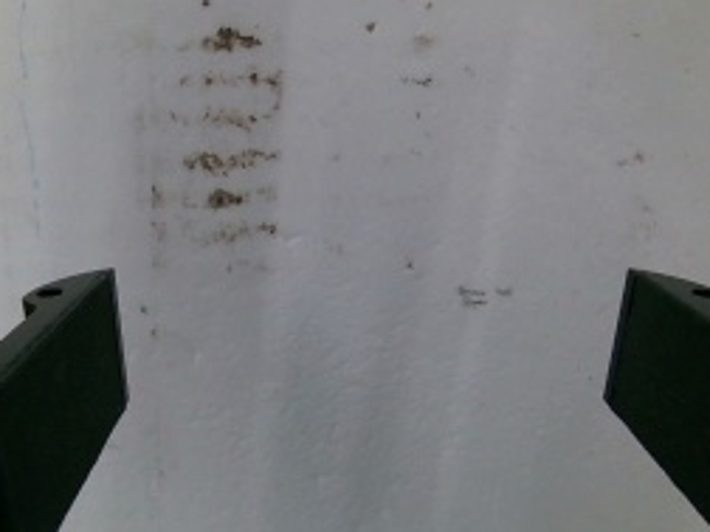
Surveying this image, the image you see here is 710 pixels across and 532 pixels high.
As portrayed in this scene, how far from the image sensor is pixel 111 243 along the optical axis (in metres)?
0.186

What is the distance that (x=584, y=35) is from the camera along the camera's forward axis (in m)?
0.173

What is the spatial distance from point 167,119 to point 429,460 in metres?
0.134

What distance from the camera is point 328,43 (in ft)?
0.571

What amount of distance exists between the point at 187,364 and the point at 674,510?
165mm

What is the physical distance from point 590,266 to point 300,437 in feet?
0.343

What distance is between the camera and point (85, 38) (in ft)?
0.572

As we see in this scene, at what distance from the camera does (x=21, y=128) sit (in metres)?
0.179

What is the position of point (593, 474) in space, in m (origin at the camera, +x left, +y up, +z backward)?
(-0.076, -0.067, -0.199)

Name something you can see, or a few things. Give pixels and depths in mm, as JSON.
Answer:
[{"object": "smudges", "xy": [221, 136], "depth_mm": 179}]

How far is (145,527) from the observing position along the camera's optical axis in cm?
20.5

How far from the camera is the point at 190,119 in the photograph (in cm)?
17.8

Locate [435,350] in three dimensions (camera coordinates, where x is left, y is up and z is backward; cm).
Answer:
(-2.5, -2.6, -19.1)

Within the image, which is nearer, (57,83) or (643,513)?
(57,83)

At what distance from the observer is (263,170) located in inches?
7.13

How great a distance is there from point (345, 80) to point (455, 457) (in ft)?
0.401

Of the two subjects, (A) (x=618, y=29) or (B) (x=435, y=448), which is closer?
(A) (x=618, y=29)
